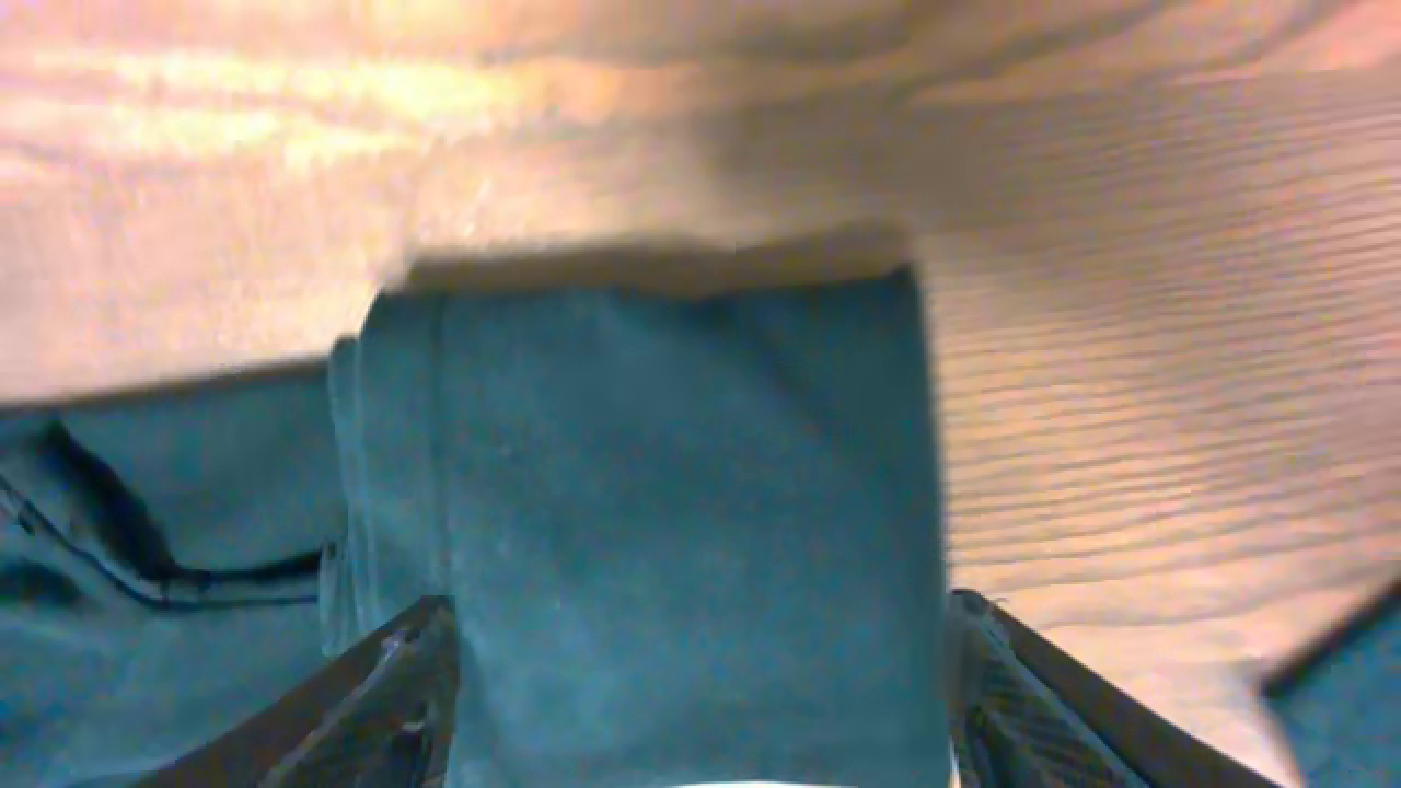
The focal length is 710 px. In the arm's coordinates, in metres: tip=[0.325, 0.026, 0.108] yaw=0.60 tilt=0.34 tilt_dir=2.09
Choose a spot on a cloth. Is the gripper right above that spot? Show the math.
Cloth: pixel (629, 462)
Going straight down, the gripper lands at: (685, 485)
Gap right in the image ≈ -0.016 m
Gap up in the image ≈ 0.007 m
Image right, in the arm's axes = (cos(yaw), sin(yaw)) = (cos(0.60), sin(0.60)) = (0.825, 0.565)
Image up, in the arm's axes = (-sin(yaw), cos(yaw)) = (-0.565, 0.825)
Move = gap right × image right + gap up × image up = -0.016 × (0.825, 0.565) + 0.007 × (-0.565, 0.825) = (-0.017, -0.003) m
Target = tip + move = (0.325, 0.026) + (-0.017, -0.003) = (0.308, 0.023) m
Distance to move = √((-0.017)² + (-0.003)²) = 0.017 m
Lined up (within 0.02 m)? 0.017 < 0.02, so yes
